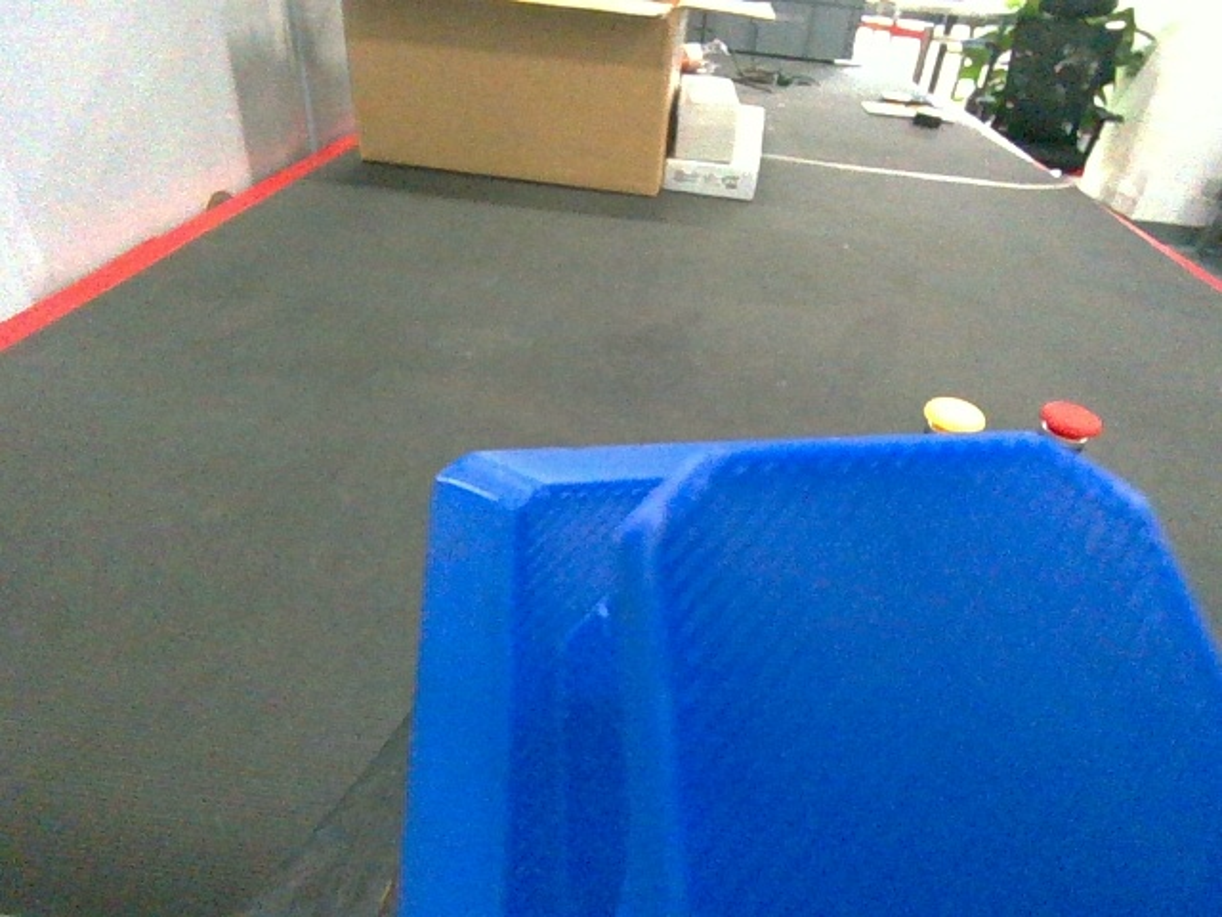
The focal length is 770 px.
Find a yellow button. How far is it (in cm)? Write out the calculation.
Location: (948, 415)
Opposite edges: (925, 415), (984, 415)
Apparent span = 984 - 925 = 59 px
True span: about 4.1 cm
Distance from the camera = focal length * true span / apparent span = 770 * 4.1 / 59 = 53.5 cm
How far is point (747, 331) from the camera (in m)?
0.793
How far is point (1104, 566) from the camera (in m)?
0.069
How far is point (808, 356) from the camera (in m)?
0.758
